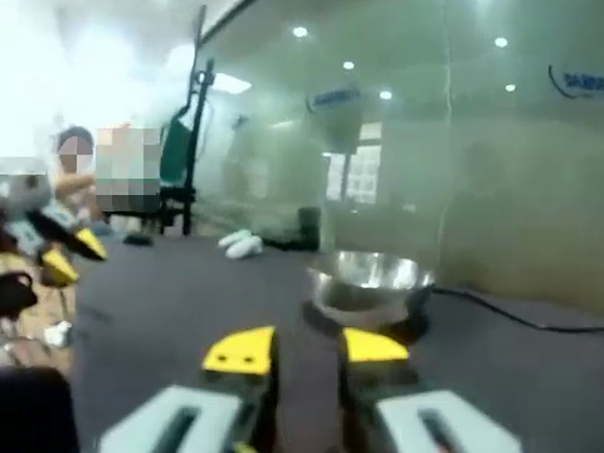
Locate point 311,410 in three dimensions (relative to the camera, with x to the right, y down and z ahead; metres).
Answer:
(0.007, 0.164, 0.194)

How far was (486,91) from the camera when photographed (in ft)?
1.540

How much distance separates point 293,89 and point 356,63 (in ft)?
1.057

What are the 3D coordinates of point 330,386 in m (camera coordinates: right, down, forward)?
(0.027, 0.163, 0.231)

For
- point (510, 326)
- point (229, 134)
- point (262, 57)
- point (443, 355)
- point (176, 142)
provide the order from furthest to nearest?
point (229, 134) > point (262, 57) > point (176, 142) > point (510, 326) > point (443, 355)

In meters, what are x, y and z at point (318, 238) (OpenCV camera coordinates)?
(0.059, 0.042, 0.923)

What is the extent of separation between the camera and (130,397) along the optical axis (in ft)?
0.524

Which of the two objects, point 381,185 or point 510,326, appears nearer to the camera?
point 510,326

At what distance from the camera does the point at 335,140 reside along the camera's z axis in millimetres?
846

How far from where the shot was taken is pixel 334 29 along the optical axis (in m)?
0.814

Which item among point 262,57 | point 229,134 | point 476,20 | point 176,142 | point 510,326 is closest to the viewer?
point 510,326

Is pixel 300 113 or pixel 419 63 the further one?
pixel 300 113

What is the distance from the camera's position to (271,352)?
0.090 metres

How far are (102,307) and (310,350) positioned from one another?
0.987 feet

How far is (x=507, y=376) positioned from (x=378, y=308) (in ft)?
0.652

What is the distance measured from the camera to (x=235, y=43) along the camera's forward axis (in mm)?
1435

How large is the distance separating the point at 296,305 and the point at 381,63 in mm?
734

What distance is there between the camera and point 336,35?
2.652 ft

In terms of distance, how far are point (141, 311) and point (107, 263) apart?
24.9 cm

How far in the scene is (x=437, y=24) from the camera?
52.8cm

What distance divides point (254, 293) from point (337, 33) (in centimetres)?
94.2

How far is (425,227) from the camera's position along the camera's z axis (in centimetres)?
63.0
